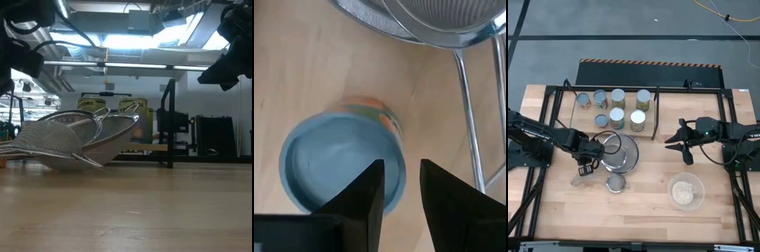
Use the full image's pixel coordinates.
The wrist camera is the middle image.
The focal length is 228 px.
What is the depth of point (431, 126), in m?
0.162
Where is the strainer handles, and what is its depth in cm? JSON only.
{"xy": [504, 140], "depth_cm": 16.3}
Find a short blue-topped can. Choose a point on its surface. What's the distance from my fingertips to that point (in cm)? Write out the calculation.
Where the fingertips would meet: at (400, 168), depth ≈ 11.0 cm
Short blue-topped can: at (343, 172), depth ≈ 11.9 cm
Forward = object depth - fingertip depth = 11.9 - 11.0 = 0.9 cm
Right of the fingertips ≈ -2.9 cm
Down from the fingertips ≈ 0.4 cm
Straight-line distance = sqrt(forward^2 + right^2 + down^2) = sqrt(0.9^2 + (-2.9)^2 + 0.4^2) = 3.1 cm
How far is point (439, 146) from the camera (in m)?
0.165
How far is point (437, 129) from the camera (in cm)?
16.2
